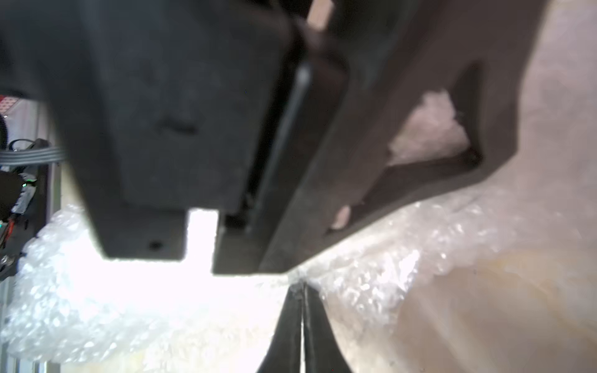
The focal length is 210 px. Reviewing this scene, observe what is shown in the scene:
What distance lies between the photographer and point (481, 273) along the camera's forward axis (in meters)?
0.121

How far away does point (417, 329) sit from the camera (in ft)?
0.402

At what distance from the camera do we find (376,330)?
128 mm

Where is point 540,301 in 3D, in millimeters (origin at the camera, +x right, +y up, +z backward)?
(126, -58, -109)

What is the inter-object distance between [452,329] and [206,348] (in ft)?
0.540

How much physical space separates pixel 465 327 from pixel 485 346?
0.036ft

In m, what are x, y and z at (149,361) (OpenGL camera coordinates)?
(-0.122, -0.133, -0.167)

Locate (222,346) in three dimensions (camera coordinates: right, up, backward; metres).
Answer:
(-0.057, -0.110, -0.151)

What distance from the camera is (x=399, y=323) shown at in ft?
0.414

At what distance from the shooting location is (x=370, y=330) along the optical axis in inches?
5.06

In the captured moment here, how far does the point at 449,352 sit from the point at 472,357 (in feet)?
0.034

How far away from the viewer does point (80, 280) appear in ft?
0.324

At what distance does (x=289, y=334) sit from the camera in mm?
69

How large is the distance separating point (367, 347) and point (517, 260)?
0.320 ft

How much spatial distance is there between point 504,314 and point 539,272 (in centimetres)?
2.9

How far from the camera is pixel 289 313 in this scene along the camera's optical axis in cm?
7.9

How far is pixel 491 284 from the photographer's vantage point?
0.118 metres
